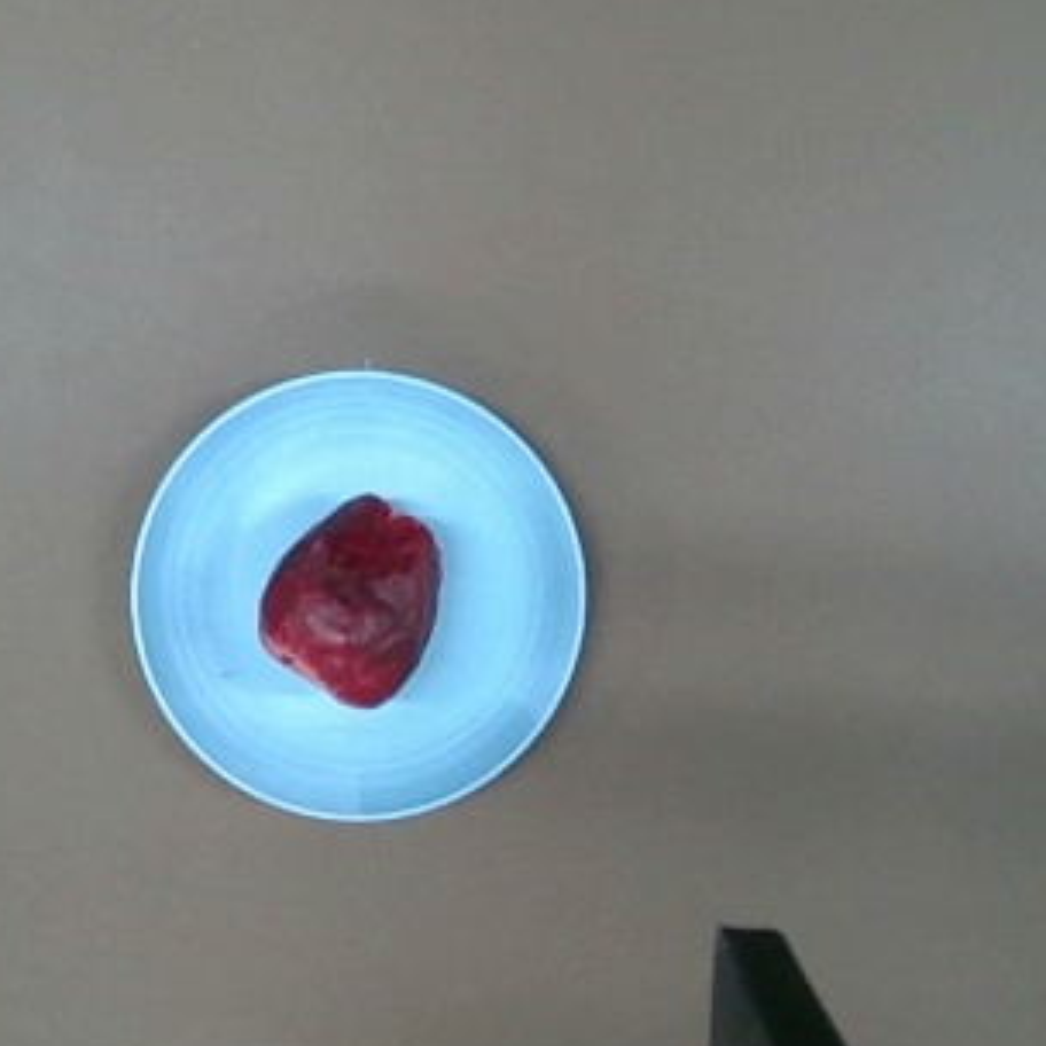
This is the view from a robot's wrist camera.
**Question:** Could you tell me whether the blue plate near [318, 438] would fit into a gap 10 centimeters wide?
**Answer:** No

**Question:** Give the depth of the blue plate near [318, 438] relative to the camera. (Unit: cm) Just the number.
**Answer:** 59.6

